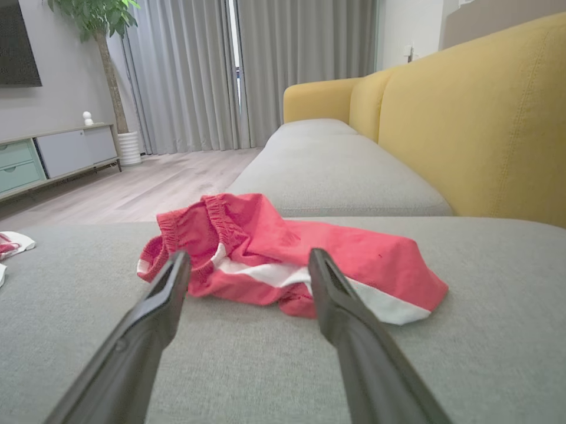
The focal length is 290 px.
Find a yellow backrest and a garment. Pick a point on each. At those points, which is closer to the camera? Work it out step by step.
Yellow backrest: at (500, 121), depth ≈ 51.7 cm
Garment: at (248, 248), depth ≈ 30.1 cm
Depths: 30.1 < 51.7
Answer: garment
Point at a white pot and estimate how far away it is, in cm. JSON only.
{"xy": [128, 139], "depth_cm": 327.4}
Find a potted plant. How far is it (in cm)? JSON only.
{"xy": [101, 18], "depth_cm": 286.4}
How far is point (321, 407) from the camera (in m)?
0.194
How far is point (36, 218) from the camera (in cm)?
191.3
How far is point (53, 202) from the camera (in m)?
2.231
